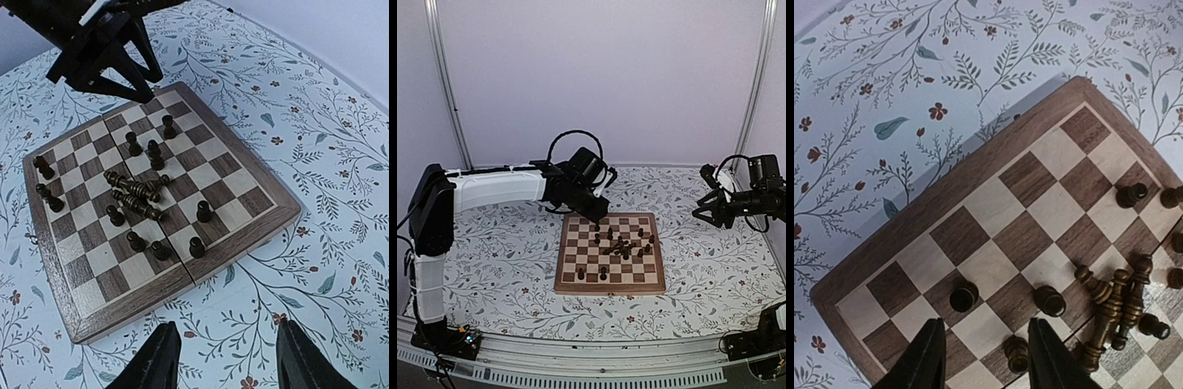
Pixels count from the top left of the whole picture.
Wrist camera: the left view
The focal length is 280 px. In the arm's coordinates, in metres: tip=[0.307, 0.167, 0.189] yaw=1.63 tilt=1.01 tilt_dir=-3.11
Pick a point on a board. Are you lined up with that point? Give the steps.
Board: pixel (124, 304)
Going straight down, the gripper lands at: (222, 344)
Error right in the picture ≈ -0.095 m
Error up in the picture ≈ 0.035 m
Picture right, in the arm's axes = (cos(yaw), sin(yaw)) = (cos(1.63), sin(1.63)) = (-0.059, 0.998)
Picture up, in the arm's axes = (-sin(yaw), cos(yaw)) = (-0.998, -0.059)
Move = error right · picture right + error up · picture up = -0.095 · (-0.059, 0.998) + 0.035 · (-0.998, -0.059) = (-0.029, -0.097) m
Goal = tip + move = (0.307, 0.167) + (-0.029, -0.097) = (0.278, 0.070) m
Length of the move = √((-0.029)² + (-0.097)²) = 0.101 m
Lined up (within 0.02 m)? 0.101 ≥ 0.02, so no
